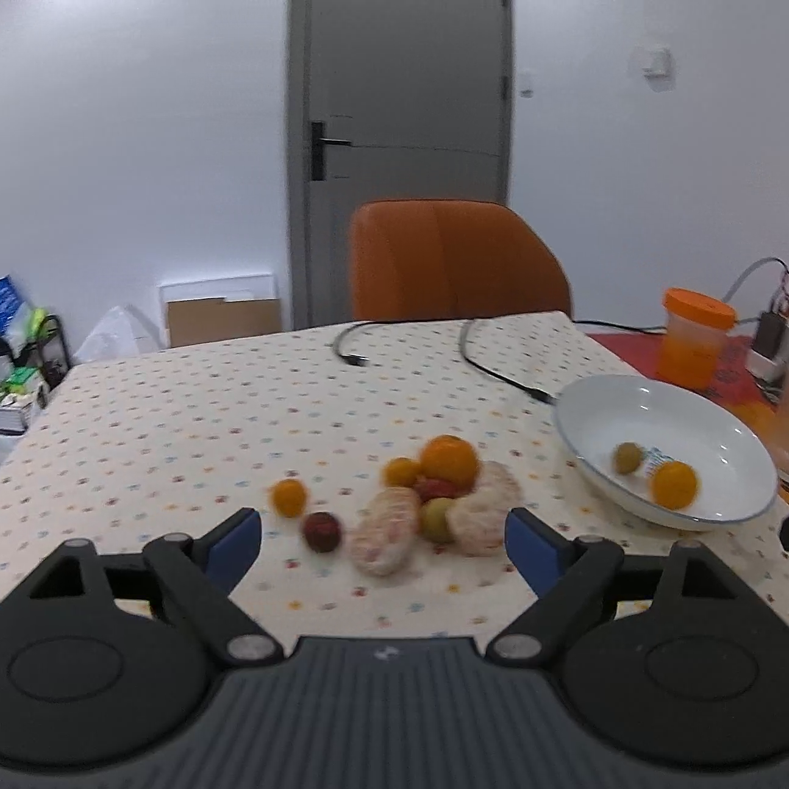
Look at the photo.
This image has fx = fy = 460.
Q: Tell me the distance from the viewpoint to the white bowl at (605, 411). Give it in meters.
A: 0.379 m
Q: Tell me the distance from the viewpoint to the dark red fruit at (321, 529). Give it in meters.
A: 0.261 m
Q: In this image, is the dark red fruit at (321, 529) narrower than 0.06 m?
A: yes
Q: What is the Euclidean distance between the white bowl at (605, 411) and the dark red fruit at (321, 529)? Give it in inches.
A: 10.8 in
